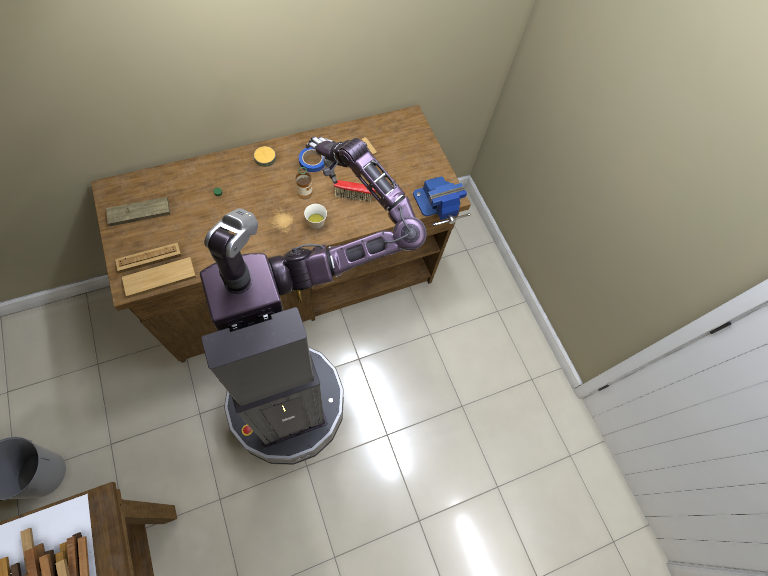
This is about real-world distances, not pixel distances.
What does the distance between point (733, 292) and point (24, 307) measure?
3.05 meters

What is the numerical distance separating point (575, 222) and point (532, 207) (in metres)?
0.32

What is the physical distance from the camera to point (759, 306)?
4.881ft

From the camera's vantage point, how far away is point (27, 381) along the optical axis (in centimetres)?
240.3

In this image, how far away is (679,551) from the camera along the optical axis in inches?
86.41

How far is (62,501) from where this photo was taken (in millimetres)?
1515

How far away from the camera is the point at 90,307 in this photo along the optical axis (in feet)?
8.47

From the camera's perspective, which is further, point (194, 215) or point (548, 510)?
point (548, 510)

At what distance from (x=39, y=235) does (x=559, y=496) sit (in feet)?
8.54

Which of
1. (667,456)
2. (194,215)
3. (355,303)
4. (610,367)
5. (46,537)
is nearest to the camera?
(46,537)

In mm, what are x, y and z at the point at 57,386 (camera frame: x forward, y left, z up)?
(2405, 1555, -469)

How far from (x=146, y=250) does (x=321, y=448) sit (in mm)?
1130

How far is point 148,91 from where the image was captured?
1.74m

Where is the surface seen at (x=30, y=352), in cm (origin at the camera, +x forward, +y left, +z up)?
(246.2, 172.3, -31.4)

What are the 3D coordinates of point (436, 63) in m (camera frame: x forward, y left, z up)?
(2.118, -0.220, 0.942)

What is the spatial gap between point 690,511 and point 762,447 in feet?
1.89

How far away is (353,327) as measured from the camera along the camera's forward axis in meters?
2.65

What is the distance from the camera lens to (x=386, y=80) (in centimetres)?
209.9

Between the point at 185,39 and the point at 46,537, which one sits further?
the point at 185,39

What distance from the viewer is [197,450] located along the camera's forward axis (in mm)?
2336

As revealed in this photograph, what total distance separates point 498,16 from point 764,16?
39.39 inches

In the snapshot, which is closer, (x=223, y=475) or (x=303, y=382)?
(x=303, y=382)

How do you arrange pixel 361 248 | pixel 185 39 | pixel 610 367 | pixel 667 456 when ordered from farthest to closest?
pixel 610 367, pixel 667 456, pixel 185 39, pixel 361 248
